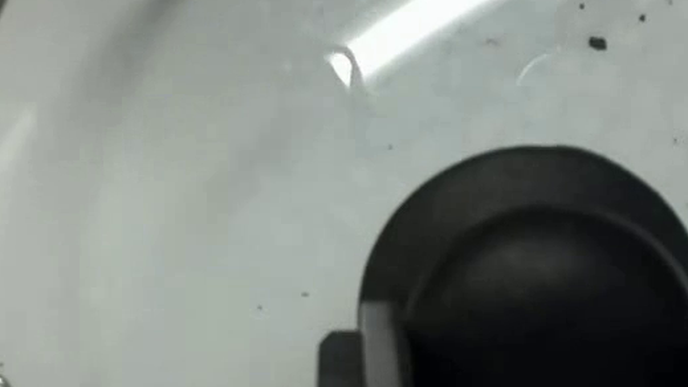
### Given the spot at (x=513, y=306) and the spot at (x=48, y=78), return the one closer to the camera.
the spot at (x=513, y=306)

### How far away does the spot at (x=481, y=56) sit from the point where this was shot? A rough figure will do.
0.27 metres

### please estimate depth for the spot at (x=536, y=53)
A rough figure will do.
0.27 metres

